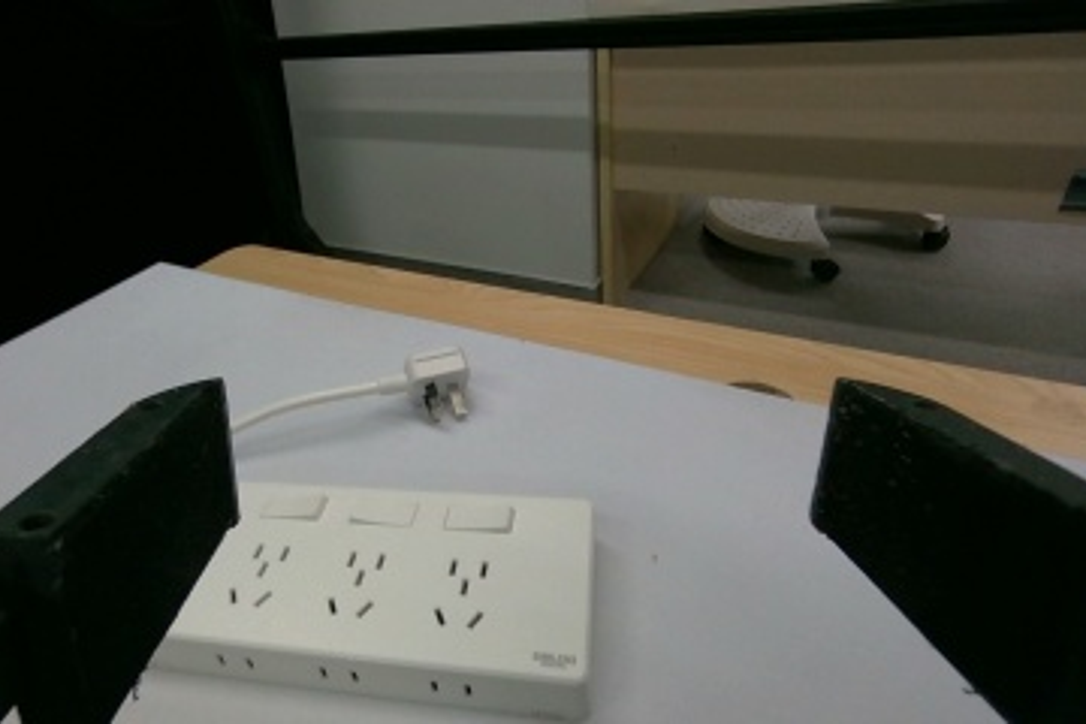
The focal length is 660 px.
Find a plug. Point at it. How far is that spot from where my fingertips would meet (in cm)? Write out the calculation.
Where the fingertips would meet: at (515, 399), depth ~ 11.2 cm
Plug: at (435, 369), depth ~ 37.4 cm
Ahead = object depth - fingertip depth = 37.4 - 11.2 = 26.2 cm
Right of the fingertips ~ -2.4 cm
Down from the fingertips ~ -0.2 cm
Straight-line distance = sqrt(ahead**2 + right**2 + down**2) = sqrt(26.2**2 + (-2.4)**2 + (-0.2)**2) = 26.3 cm
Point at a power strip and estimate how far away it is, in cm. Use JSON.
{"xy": [399, 595], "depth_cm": 25.6}
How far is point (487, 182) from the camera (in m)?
1.615
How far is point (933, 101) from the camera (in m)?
1.147
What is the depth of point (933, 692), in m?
0.224
